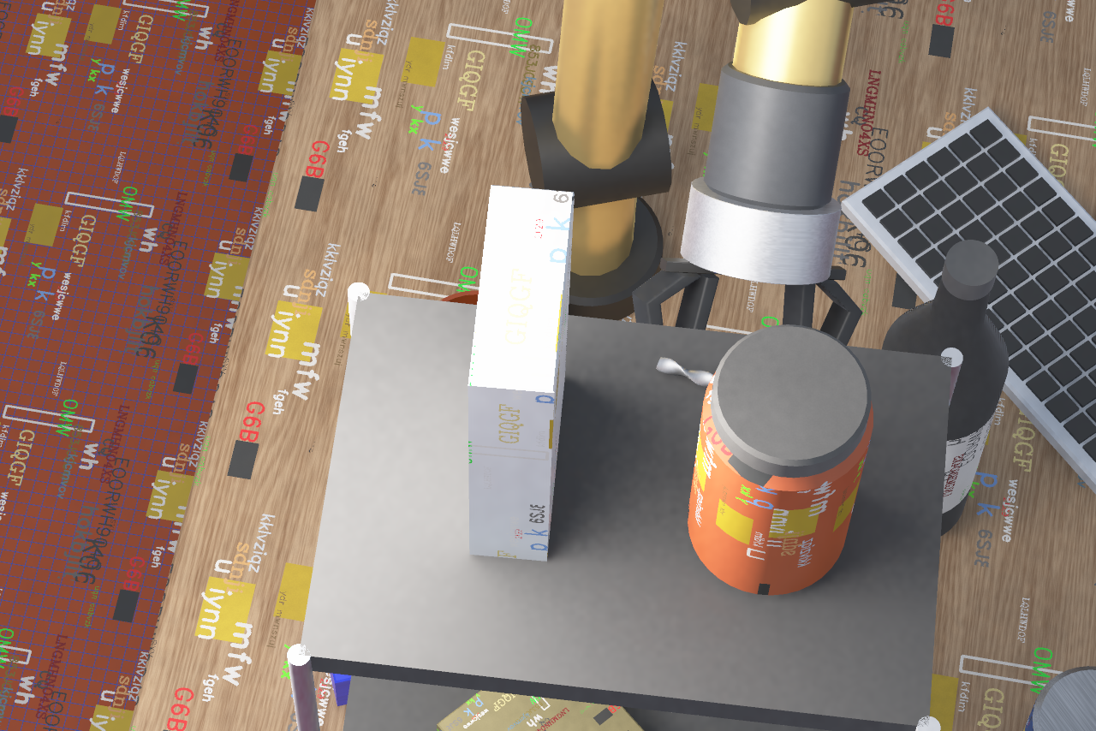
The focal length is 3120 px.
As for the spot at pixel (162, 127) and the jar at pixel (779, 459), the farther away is the spot at pixel (162, 127).
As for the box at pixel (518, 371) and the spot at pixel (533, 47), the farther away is the spot at pixel (533, 47).
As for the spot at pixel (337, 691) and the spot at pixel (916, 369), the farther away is the spot at pixel (337, 691).
